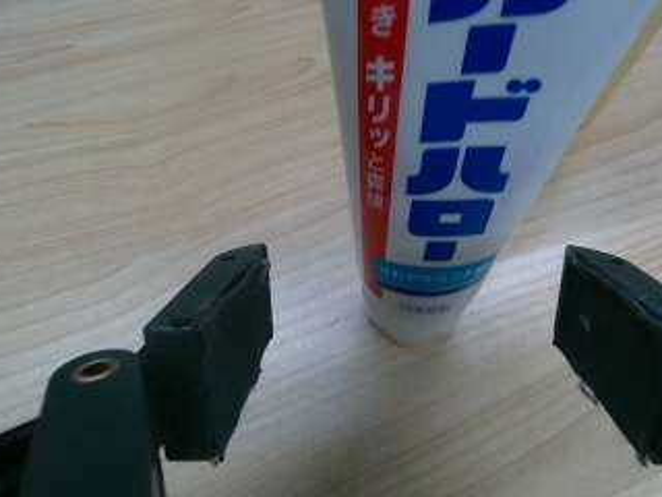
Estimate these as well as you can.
**How far is pixel [106, 290] to the tube seen at [452, 156]? (Unit: m) Number only.**
0.145

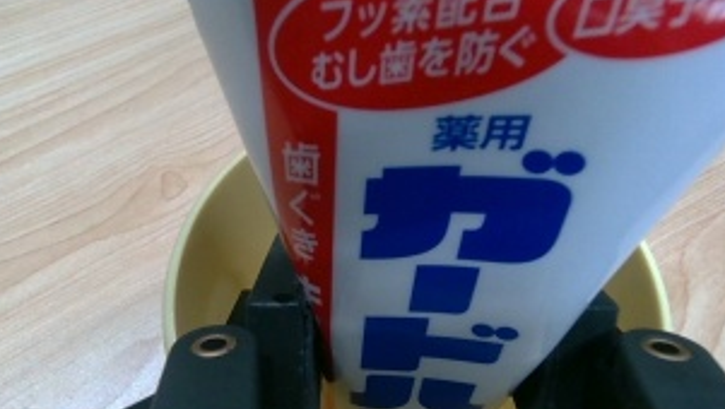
**How far is pixel [439, 285] to the white toothpaste tube seen at [473, 162]? (Unit: m) Number only.**
0.019

